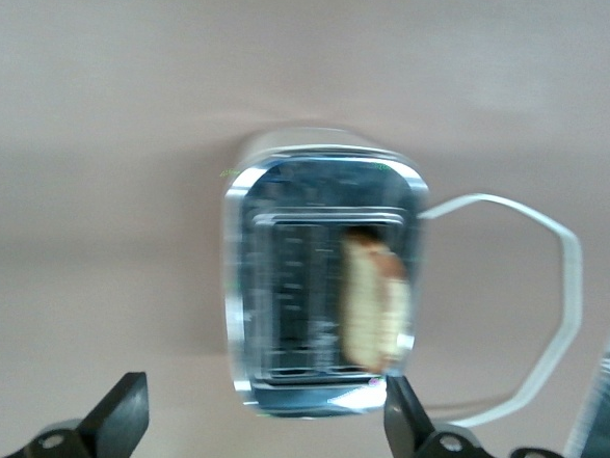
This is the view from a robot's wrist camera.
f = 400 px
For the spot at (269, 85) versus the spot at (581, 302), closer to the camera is the spot at (269, 85).
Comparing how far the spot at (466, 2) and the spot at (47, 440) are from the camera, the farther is the spot at (466, 2).
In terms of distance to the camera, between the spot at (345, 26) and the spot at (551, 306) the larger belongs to the spot at (551, 306).
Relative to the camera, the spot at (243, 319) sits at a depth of 333 mm.
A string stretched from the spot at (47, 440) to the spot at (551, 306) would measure 633 mm.
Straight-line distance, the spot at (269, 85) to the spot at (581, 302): 524 mm.
